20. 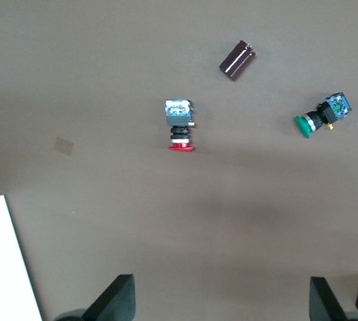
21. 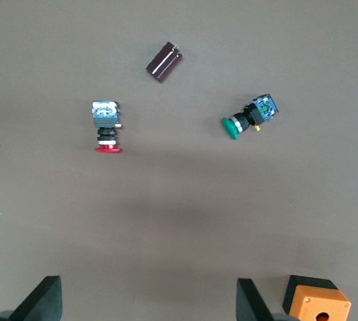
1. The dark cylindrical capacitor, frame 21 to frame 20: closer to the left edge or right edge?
right edge
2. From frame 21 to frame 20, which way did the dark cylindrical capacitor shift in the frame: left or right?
right
